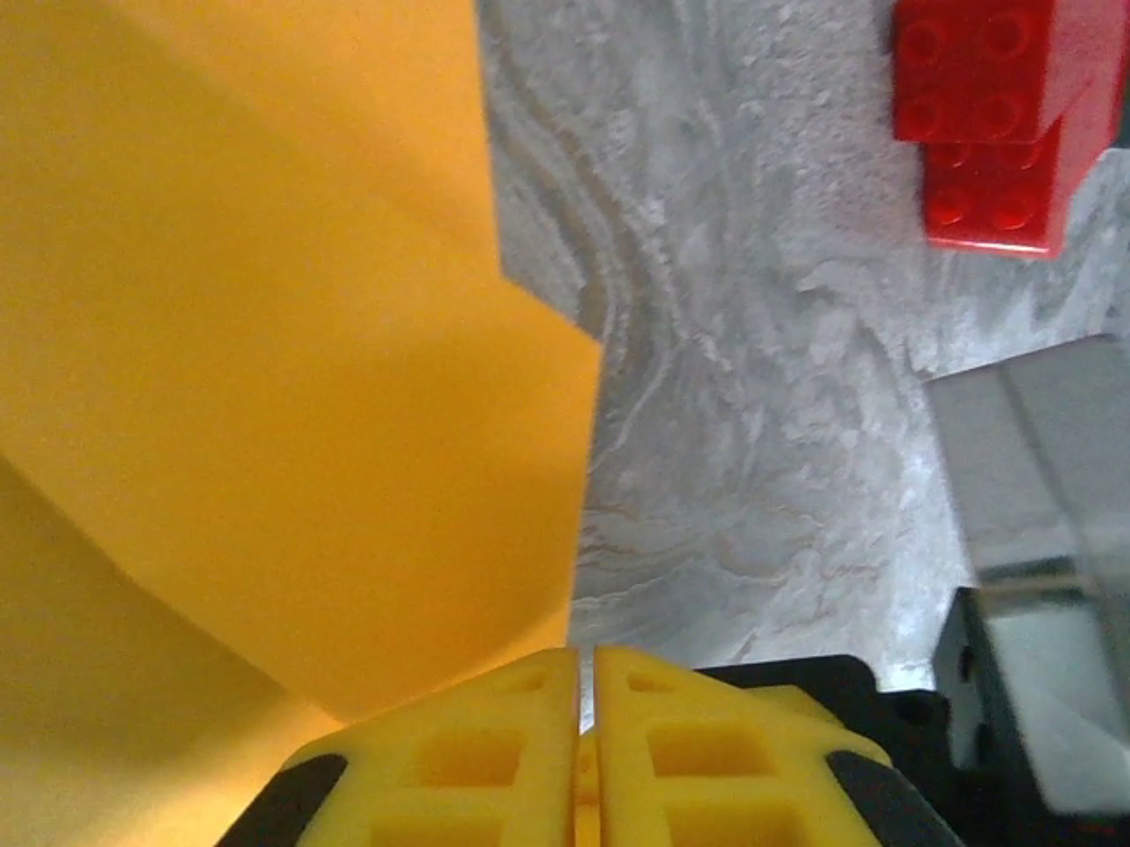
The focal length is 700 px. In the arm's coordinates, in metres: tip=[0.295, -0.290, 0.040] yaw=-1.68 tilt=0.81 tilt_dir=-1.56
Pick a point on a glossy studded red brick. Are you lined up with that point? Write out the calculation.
Glossy studded red brick: at (986, 110)
Where the gripper would land if lowered straight down: (482, 617)
Offset right in the image ~ 0.127 m
Offset up in the image ~ 0.076 m
Image right, in the arm's axes = (cos(yaw), sin(yaw)) = (cos(-1.68), sin(-1.68)) = (-0.109, -0.994)
Image up, in the arm's axes = (-sin(yaw), cos(yaw)) = (0.994, -0.109)
Move = offset right * image right + offset up * image up = 0.127 * (-0.109, -0.994) + 0.076 * (0.994, -0.109) = (0.062, -0.135) m
Goal = tip + move = (0.295, -0.290) + (0.062, -0.135) = (0.357, -0.425) m
Distance to move = sqrt(0.062**2 + (-0.135)**2) = 0.149 m
Lined up (within 0.02 m)? 0.149 >= 0.02, so no
